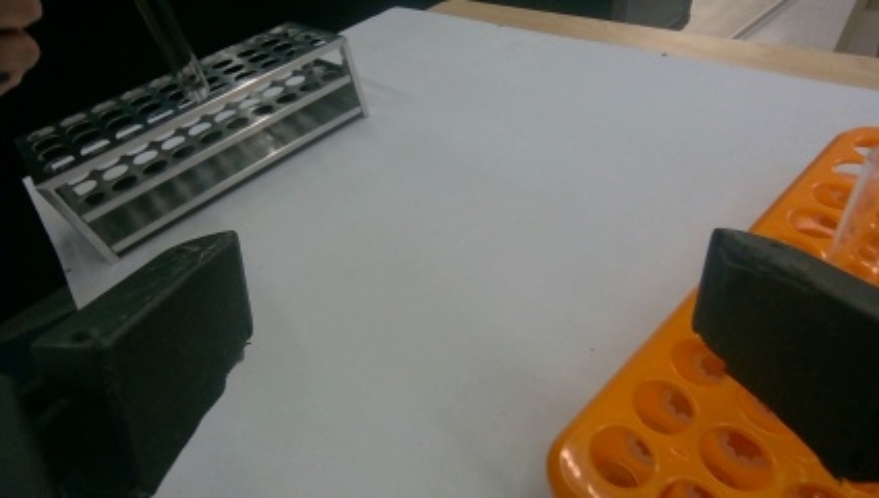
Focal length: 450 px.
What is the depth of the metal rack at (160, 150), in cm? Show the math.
Physical span ≈ 24.1 cm
Edges: (53, 204), (356, 73)
Span in pixels = sqrt((356 - 53)^2 + (204 - 73)^2) = 330 px
Distance from the camera = focal length * physical span / span in pixels = 450 * 24.1 / 330 = 32.9 cm
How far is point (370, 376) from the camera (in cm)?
22.7
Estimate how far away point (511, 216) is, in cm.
29.3
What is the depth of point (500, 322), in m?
0.236
